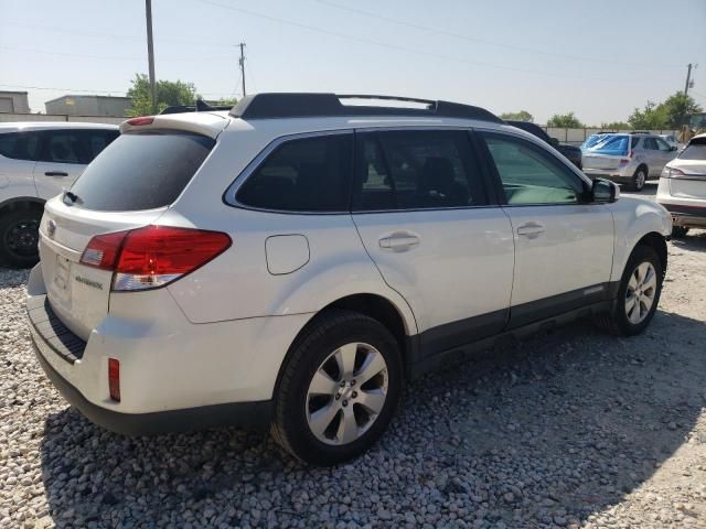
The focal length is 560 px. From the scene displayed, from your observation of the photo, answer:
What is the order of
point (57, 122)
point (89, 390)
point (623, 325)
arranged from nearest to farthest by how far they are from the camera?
point (89, 390)
point (623, 325)
point (57, 122)

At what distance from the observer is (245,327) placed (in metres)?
2.43

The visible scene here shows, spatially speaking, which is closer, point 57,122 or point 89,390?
point 89,390

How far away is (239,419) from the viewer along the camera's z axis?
254 centimetres

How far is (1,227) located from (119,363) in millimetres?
5676

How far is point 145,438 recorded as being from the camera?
3.19m

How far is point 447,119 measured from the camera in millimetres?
3514

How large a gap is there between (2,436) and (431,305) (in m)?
2.52

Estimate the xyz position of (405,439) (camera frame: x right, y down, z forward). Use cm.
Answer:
(30, 100, 322)

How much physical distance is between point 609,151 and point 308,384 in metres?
16.6

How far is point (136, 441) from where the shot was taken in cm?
315

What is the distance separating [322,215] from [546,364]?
2.45 meters

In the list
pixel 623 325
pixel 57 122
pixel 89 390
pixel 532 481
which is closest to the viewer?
pixel 89 390

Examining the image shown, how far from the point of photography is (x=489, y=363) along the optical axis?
429cm

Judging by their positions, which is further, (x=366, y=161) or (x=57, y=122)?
(x=57, y=122)

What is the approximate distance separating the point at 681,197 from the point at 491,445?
7048mm

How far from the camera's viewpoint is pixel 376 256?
112 inches

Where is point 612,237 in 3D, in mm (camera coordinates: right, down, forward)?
(1996, -208, 4340)

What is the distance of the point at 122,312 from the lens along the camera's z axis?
7.50 feet

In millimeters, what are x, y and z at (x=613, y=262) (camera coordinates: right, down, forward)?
(2036, -13, 4406)

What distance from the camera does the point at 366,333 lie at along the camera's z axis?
9.37 ft

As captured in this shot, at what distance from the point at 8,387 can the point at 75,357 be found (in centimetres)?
170
